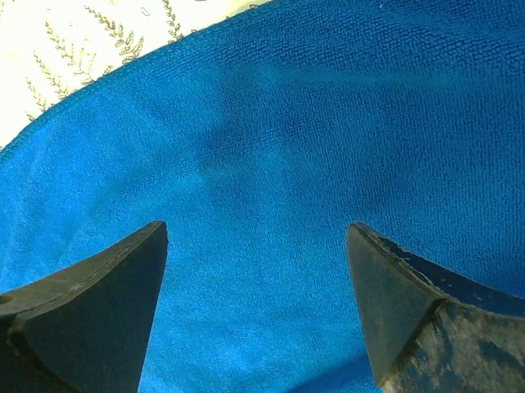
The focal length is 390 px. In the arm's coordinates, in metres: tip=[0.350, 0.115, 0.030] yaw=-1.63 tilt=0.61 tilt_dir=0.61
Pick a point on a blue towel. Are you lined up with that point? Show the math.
Blue towel: pixel (406, 101)
Where the gripper would land, going straight down: (282, 197)
Offset right in the image ≈ 0.046 m
Offset up in the image ≈ 0.047 m
Image right, in the arm's axes = (cos(yaw), sin(yaw)) = (cos(-1.63), sin(-1.63)) = (-0.059, -0.998)
Image up, in the arm's axes = (-sin(yaw), cos(yaw)) = (0.998, -0.059)
Move = offset right × image right + offset up × image up = 0.046 × (-0.059, -0.998) + 0.047 × (0.998, -0.059) = (0.044, -0.049) m
Target = tip + move = (0.350, 0.115) + (0.044, -0.049) = (0.394, 0.066) m
Length of the move = √(0.044² + (-0.049)²) = 0.066 m
Lined up (within 0.02 m)? 0.066 ≥ 0.02, so no
